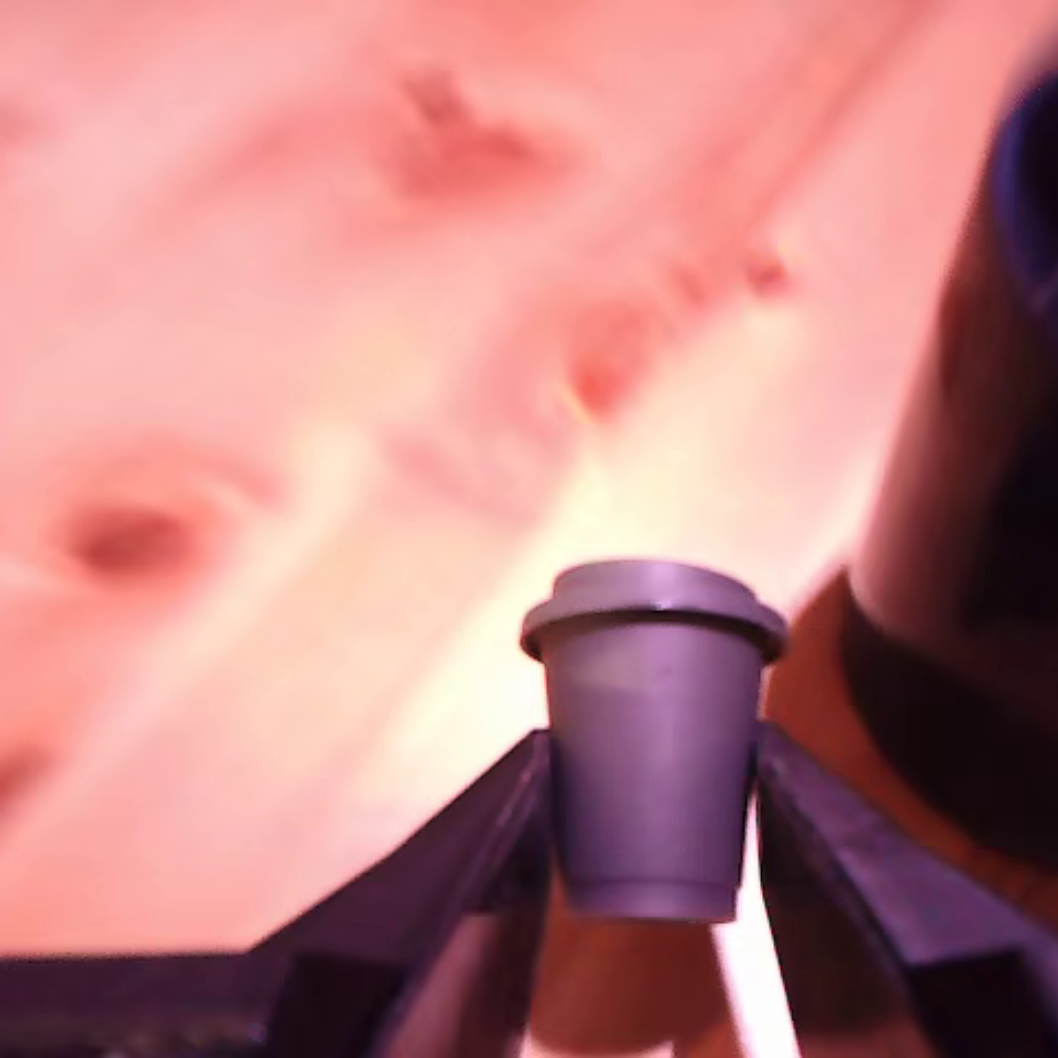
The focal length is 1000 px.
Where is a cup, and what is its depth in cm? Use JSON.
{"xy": [653, 651], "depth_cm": 11.9}
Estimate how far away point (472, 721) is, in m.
0.175
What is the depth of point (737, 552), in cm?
19.2
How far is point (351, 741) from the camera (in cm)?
17.3
